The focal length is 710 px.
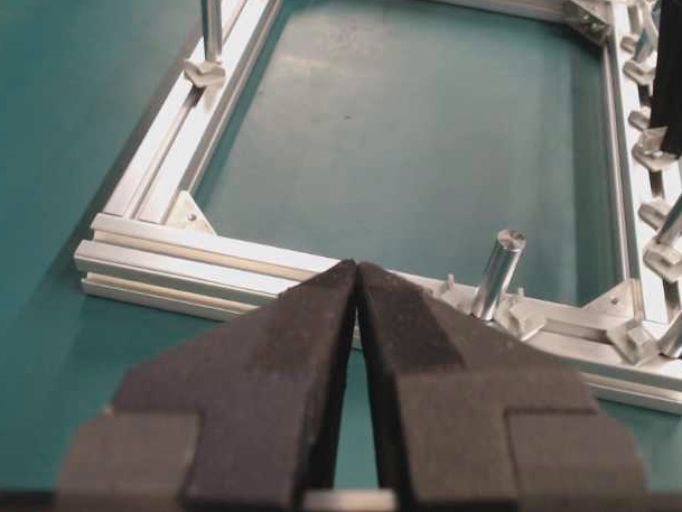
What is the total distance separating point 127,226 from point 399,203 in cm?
15.5

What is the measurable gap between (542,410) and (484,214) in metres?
0.348

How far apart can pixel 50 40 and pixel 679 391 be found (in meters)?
0.445

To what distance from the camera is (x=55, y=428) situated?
0.308 meters

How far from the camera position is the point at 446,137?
45.8 centimetres

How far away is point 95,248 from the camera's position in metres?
0.341

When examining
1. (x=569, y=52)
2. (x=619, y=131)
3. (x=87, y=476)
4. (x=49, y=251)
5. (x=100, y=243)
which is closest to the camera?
(x=87, y=476)

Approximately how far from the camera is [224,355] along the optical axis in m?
0.089

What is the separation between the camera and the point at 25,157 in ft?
1.357

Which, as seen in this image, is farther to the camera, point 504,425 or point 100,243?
point 100,243

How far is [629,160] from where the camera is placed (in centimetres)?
42.0

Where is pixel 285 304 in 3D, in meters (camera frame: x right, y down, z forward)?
(-0.009, 0.008, 0.112)

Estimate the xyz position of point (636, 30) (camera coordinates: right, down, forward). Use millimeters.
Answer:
(216, -164, 519)

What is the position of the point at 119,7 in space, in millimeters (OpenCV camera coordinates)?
(-164, -184, 523)

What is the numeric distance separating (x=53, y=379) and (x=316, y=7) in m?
0.352

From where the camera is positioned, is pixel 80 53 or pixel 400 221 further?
pixel 80 53

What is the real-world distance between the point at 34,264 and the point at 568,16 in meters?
0.424

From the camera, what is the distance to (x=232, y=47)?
1.528ft

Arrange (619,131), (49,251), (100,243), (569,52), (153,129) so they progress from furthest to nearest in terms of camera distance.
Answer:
(569,52)
(619,131)
(153,129)
(49,251)
(100,243)

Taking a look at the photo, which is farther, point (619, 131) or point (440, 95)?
point (440, 95)

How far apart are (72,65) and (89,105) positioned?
0.045 metres

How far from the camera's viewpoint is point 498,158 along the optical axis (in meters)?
0.449

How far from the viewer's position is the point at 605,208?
42.8 cm
